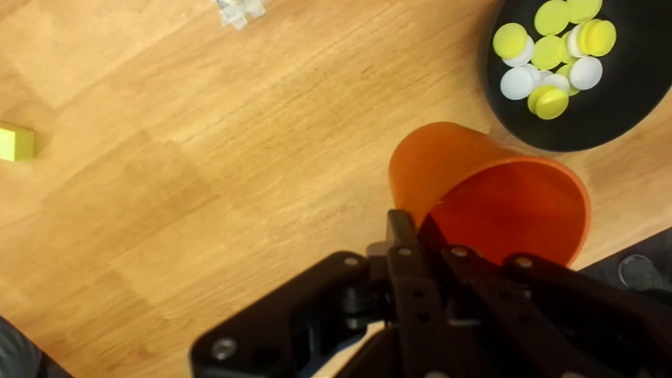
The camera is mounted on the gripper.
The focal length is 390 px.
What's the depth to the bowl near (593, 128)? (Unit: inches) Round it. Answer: About 14 in.
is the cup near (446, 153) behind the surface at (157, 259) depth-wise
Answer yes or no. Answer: No
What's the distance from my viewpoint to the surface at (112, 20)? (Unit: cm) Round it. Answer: That's 34 cm.
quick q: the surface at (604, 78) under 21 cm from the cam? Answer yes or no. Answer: No
